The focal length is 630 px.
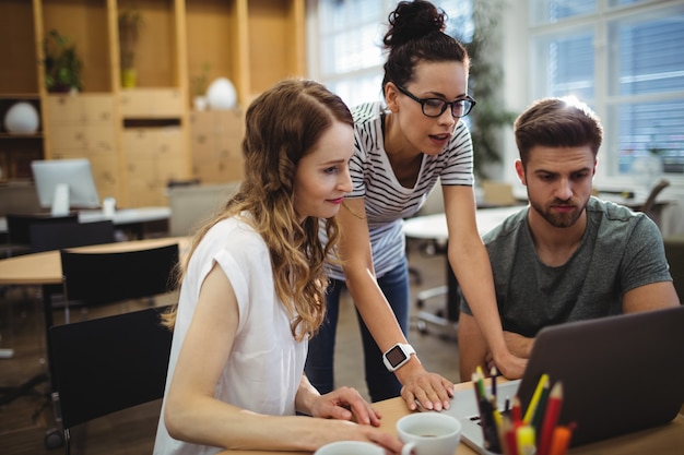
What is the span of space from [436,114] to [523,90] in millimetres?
4988

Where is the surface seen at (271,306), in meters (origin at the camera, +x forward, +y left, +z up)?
(1.06, 0.12, -0.13)

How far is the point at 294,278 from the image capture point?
1154mm

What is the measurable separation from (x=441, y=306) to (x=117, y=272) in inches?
105

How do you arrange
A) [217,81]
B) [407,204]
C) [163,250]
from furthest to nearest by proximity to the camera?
[217,81] → [163,250] → [407,204]

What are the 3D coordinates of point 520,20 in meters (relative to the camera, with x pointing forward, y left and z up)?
(5.93, -1.67, 1.94)

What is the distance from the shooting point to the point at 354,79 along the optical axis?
834 cm

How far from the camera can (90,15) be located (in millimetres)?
8031

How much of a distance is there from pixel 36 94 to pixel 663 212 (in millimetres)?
6821

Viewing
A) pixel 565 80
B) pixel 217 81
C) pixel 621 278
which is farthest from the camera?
pixel 217 81

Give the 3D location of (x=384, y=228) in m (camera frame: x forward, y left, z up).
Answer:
(1.85, -0.12, 0.00)

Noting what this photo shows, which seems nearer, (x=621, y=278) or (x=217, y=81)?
(x=621, y=278)

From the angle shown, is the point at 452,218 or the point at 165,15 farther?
the point at 165,15

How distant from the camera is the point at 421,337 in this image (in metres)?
3.90

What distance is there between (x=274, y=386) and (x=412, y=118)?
0.68 metres

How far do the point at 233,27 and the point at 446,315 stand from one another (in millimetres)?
6172

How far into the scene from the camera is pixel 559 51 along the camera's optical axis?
575 centimetres

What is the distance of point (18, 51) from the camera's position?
772 cm

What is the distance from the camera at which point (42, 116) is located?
24.5 ft

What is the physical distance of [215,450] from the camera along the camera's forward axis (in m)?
1.05

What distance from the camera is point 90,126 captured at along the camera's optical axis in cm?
765

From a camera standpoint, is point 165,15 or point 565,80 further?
point 165,15

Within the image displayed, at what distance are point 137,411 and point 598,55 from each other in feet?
14.6
